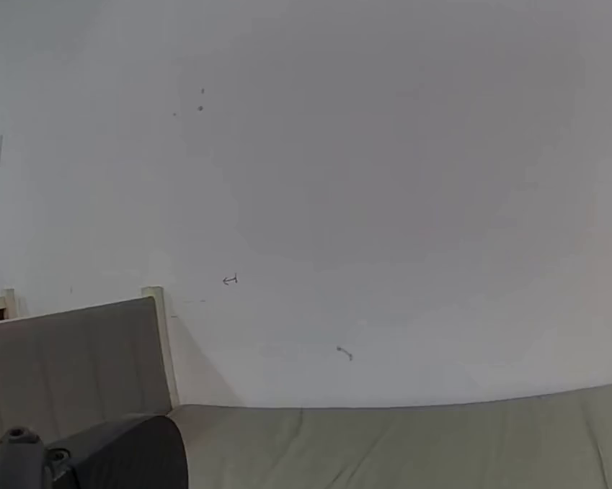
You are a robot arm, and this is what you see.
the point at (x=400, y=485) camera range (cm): 68
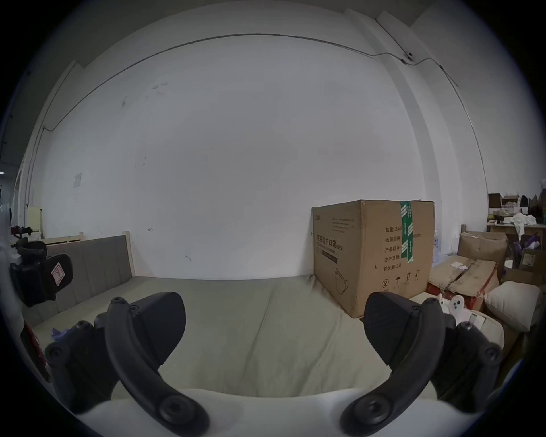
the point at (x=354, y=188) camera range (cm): 118
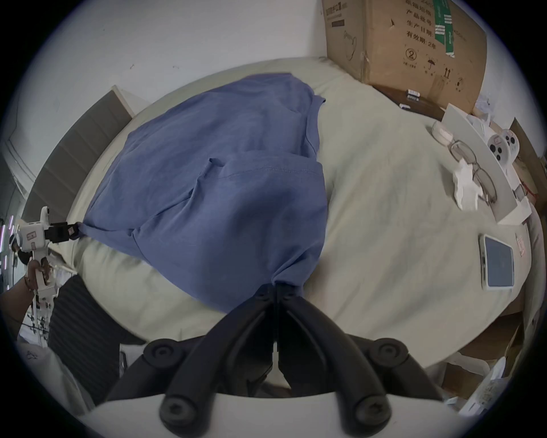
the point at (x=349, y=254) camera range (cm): 13
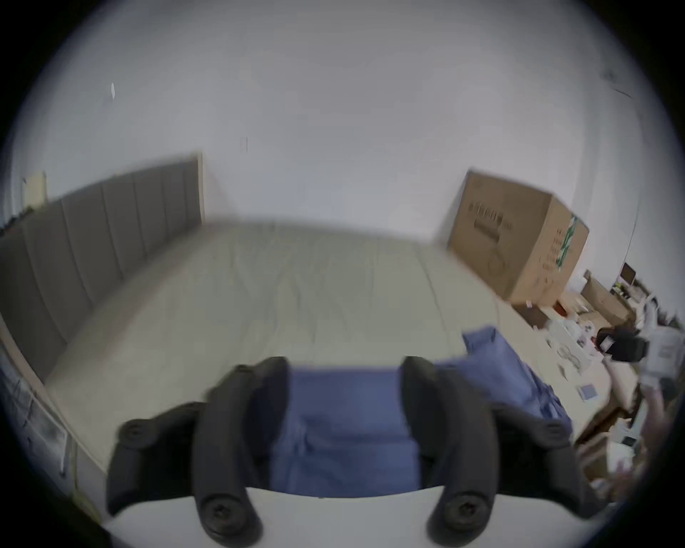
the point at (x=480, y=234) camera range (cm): 89
